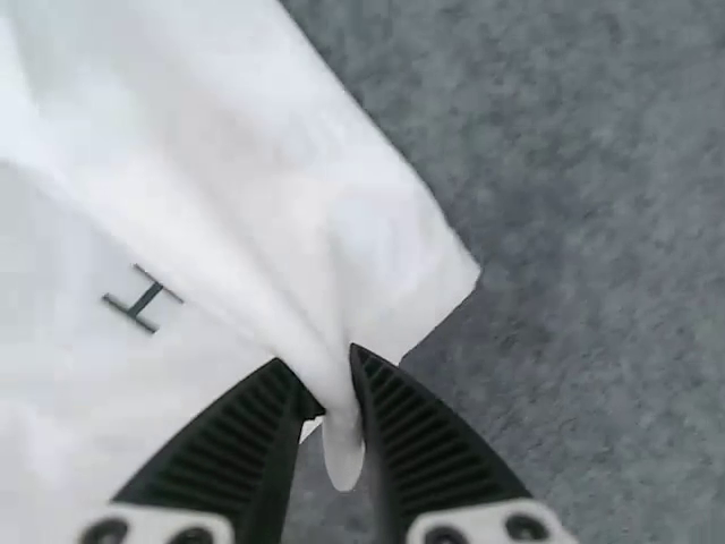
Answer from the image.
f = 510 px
Say the depth of the shirt at pixel (227,170). Answer in mm. -> 155
What is the depth value of the spot at (160,376)? Answer in mm. -> 160
I want to know how far the spot at (20,481) is from the camera. Answer in mm. -> 148
